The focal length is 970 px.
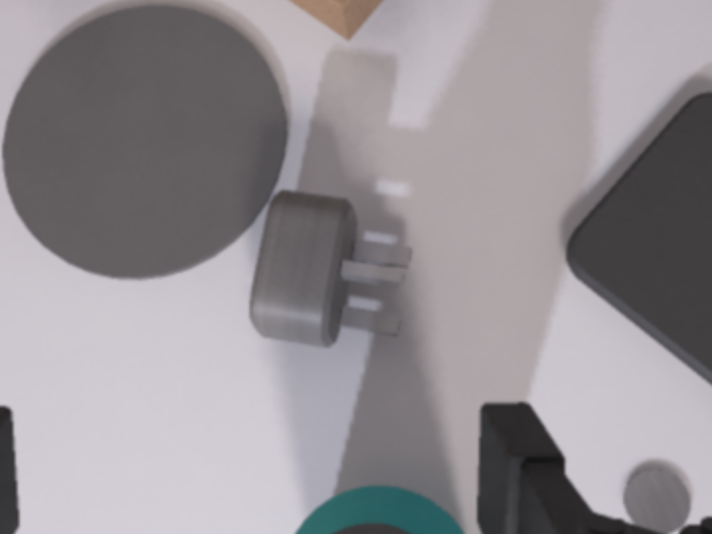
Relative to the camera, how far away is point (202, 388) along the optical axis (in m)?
0.311

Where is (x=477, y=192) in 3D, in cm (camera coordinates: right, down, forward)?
(4.0, -2.4, 31.9)

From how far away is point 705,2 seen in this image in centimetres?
32.9

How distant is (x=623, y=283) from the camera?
300 millimetres

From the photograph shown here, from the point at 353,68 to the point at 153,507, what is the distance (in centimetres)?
16.1

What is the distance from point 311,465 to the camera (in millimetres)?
302

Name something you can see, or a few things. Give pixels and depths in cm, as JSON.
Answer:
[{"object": "coaster", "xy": [145, 143], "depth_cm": 32.9}, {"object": "coin", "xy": [657, 501], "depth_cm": 29.0}, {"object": "plug", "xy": [319, 271], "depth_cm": 28.0}]

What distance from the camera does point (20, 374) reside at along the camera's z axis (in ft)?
1.041

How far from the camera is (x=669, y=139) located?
0.310 metres

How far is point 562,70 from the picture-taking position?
32.7cm

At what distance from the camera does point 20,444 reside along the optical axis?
312mm

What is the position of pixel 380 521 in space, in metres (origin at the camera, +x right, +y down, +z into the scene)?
(0.005, 0.055, 0.210)
